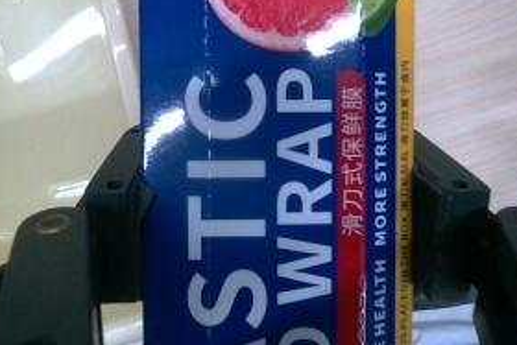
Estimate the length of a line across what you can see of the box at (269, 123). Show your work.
Real size ≈ 5.3 cm
Edges: (143, 123), (410, 123)
Apparent size = 410 - 143 = 267 px
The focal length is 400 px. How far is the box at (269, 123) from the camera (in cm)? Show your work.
Distance from the camera = focal length * real size / apparent size = 400 * 5.3 / 267 = 7.9 cm
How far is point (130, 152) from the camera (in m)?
0.087
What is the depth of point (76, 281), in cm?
5.5
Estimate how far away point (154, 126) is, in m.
0.078
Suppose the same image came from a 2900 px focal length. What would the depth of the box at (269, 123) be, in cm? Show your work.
Distance from the camera = focal length * real size / apparent size = 2900 * 5.3 / 267 = 57.6 cm
